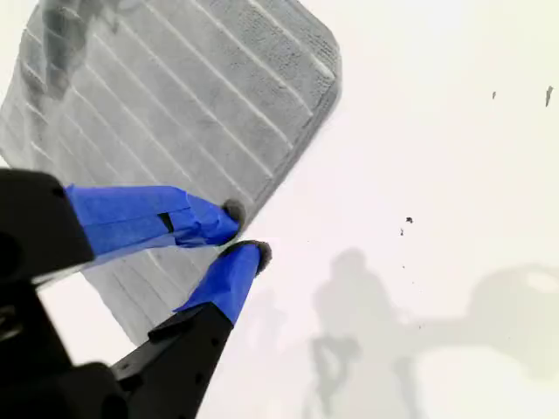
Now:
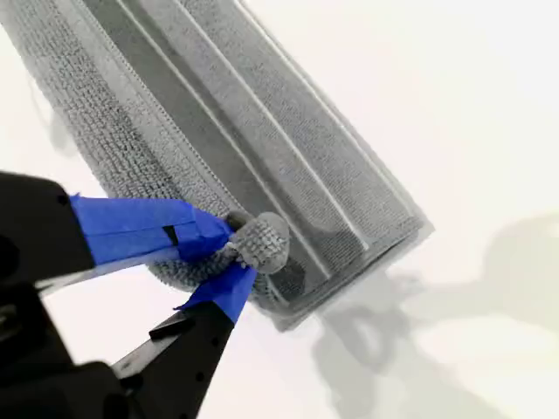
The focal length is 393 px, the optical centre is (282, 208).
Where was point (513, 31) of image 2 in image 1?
[313, 169]
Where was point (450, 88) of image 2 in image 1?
[280, 195]
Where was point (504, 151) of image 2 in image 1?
[304, 240]
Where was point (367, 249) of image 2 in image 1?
hidden
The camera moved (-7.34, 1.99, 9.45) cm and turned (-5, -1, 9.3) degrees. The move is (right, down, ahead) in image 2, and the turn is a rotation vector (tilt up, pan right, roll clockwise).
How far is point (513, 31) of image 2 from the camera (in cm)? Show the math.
In image 1: (313, 169)
Lens distortion: small
With the camera's turn undone = (313, 169) rotated by (5, 1, -9.3) degrees = (311, 129)
Disparity in x = 311 − 513 = -202 px
Pixels from centre = 311 − 282 = 29 px
Depth = (focal length × move right − pixels from centre × move ahead) ÷ disparity = (393 × (-7.34) − 29 × 9.45) ÷ (-202) = (-2884.62 − 274.05) ÷ (-202) = -3158.67 ÷ (-202) = 15.6 cm
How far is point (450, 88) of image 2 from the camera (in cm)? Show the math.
In image 1: (280, 195)
Lens distortion: small
With the camera's turn undone = (280, 195) rotated by (5, 1, -9.3) degrees = (282, 161)
Disparity in x = 282 − 450 = -168 px
Pixels from centre = 282 − 282 = 0 px
Depth = (focal length × move right − pixels from centre × move ahead) ÷ disparity = (393 × (-7.34) − 0 × 9.45) ÷ (-168) = (-2884.62 − 0) ÷ (-168) = -2884.62 ÷ (-168) = 17.2 cm
